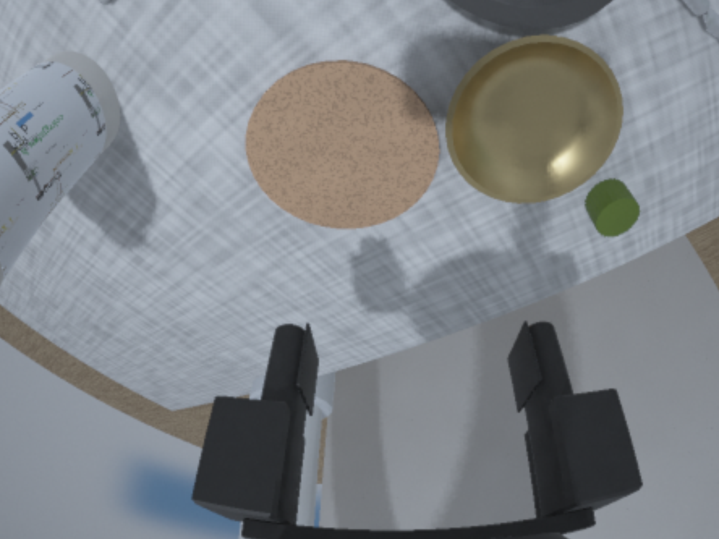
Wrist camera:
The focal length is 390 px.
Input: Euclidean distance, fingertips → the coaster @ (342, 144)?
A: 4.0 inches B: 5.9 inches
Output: A
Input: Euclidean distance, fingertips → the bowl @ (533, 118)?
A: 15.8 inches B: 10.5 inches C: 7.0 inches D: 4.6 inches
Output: D
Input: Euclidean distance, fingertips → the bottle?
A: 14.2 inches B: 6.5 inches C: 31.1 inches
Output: B
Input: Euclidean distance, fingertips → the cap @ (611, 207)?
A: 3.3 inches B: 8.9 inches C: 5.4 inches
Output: C
